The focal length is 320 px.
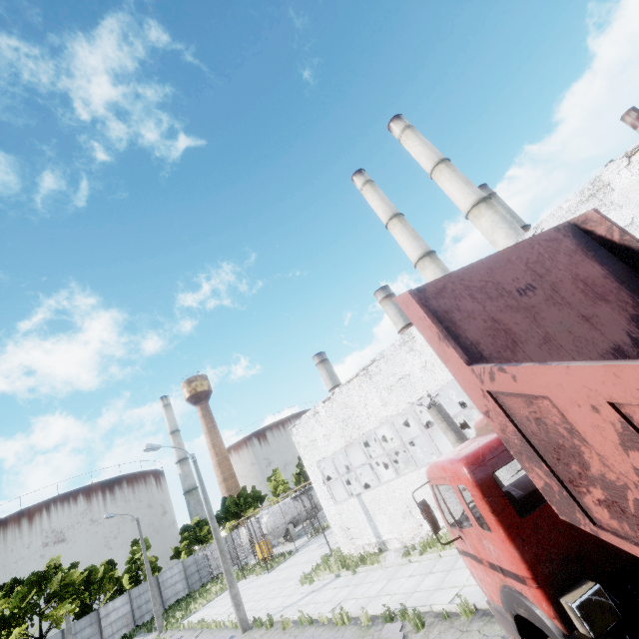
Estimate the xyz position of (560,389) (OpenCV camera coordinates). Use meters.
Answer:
(1.72, 0.50, 2.28)

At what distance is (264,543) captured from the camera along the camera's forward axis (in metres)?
29.5

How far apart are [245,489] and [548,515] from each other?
2267 inches

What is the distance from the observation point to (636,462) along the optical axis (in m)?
1.98

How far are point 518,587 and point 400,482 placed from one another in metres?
11.7

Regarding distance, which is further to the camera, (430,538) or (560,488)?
(430,538)

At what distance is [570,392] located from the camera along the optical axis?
2.22 m

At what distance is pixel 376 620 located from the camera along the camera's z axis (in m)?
10.1

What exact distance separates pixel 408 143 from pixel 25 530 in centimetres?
11437

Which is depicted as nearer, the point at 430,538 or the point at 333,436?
the point at 430,538

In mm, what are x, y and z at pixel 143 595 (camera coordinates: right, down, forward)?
(-19891, 31160, 36062)

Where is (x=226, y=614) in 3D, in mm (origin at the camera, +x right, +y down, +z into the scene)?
(-5994, 18945, 20516)

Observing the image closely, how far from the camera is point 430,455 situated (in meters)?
27.0

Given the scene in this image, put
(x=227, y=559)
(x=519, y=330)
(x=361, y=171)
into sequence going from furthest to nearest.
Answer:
(x=361, y=171)
(x=227, y=559)
(x=519, y=330)

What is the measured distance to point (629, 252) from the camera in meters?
4.16

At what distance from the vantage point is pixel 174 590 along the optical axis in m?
37.7

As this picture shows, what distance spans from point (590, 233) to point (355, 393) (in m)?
13.5

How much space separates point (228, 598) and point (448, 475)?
29438 millimetres

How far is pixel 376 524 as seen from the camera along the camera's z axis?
16.4 m

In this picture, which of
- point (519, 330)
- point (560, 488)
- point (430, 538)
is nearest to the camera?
point (560, 488)

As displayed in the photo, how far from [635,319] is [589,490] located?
2.54 meters

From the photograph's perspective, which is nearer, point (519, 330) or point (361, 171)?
point (519, 330)

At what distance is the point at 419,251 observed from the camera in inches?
1350
